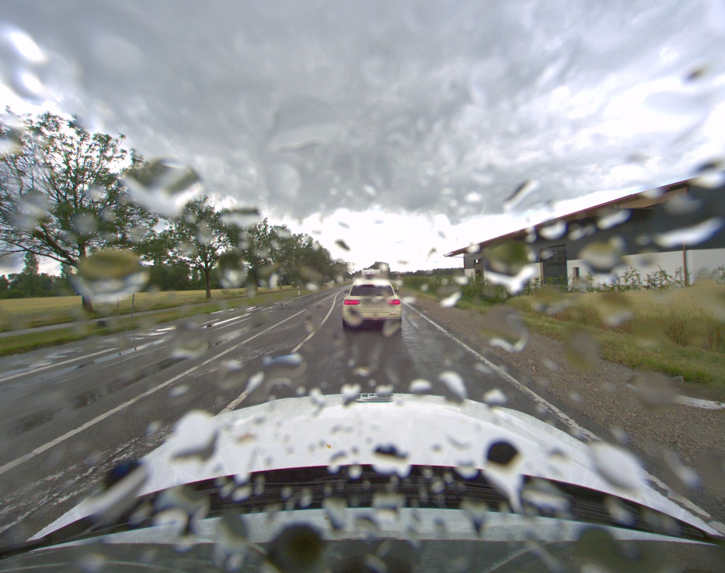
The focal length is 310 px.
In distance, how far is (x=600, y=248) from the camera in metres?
32.1

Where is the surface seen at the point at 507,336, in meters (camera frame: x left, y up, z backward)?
(-3.80, -1.29, -8.14)

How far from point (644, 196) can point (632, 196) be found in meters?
3.38

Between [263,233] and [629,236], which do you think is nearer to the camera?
[629,236]

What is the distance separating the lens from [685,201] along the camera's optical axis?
23.1m

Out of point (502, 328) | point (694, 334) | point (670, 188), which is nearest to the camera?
point (694, 334)

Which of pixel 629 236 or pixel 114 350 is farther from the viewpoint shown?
pixel 629 236

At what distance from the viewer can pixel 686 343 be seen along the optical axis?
7.18 m

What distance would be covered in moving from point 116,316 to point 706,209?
4214 cm

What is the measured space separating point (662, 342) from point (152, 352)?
38.5 feet

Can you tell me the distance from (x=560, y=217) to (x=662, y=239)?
7717 mm

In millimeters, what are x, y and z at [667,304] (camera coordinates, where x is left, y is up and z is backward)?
(-8801, -495, -8876)

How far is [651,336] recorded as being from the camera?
26.4 feet

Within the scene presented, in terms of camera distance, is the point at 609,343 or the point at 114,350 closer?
the point at 609,343

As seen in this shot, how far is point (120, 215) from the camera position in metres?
20.3

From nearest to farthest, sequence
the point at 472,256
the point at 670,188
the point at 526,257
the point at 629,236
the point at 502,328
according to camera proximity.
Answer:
1. the point at 502,328
2. the point at 670,188
3. the point at 629,236
4. the point at 526,257
5. the point at 472,256

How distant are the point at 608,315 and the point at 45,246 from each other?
2719cm

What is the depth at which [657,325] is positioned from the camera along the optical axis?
8234mm

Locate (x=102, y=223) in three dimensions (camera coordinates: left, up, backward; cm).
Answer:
(1340, 322, -1588)

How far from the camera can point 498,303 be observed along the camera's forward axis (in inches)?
728

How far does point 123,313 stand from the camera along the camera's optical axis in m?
20.6

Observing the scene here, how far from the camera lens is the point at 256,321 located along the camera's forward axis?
1216cm

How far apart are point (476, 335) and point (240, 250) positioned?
30725 mm
